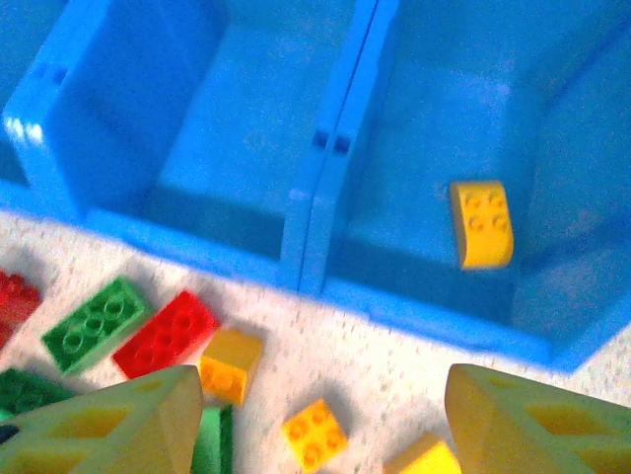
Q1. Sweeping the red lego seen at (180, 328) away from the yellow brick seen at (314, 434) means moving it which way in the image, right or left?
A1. Left.

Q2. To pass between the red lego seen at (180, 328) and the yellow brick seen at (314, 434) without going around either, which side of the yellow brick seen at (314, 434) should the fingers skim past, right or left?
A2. Left.

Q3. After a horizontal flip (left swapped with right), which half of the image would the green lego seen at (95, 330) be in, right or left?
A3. Right.

